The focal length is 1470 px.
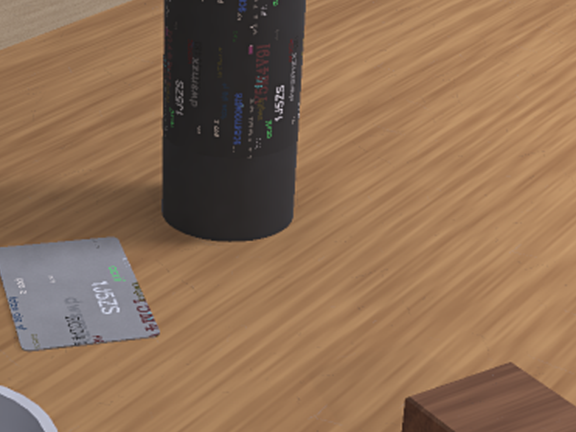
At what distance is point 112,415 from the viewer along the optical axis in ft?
1.69

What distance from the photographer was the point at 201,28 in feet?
1.97

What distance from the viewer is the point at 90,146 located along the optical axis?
0.73 m

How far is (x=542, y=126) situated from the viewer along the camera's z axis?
778 mm

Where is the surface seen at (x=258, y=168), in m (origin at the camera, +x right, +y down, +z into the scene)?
(-0.013, -0.020, 0.628)

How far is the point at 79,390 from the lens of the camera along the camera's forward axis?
52.8 centimetres

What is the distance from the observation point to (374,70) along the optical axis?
842mm

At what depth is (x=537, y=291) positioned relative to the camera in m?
0.61

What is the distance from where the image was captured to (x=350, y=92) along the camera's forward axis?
0.81 meters

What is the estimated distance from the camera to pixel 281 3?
0.60m
